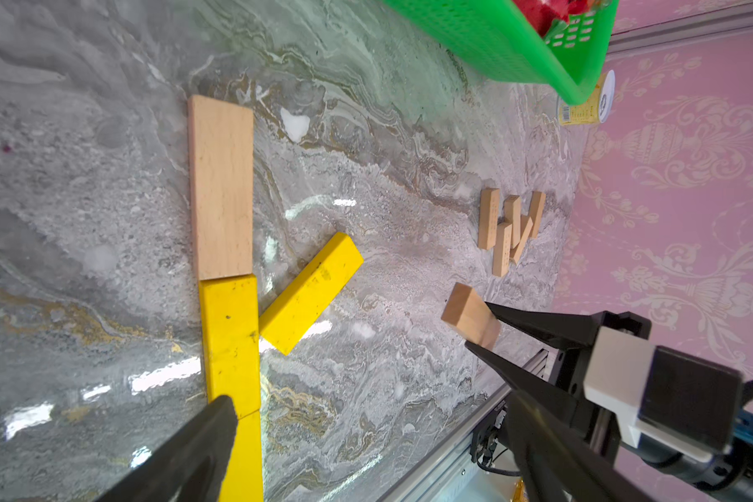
**How far off is the wooden stem block seen at <221, 186> from the hand's fingertips?
a. 0.128 meters
b. 0.052 meters
c. 0.082 meters
d. 0.201 meters**
a

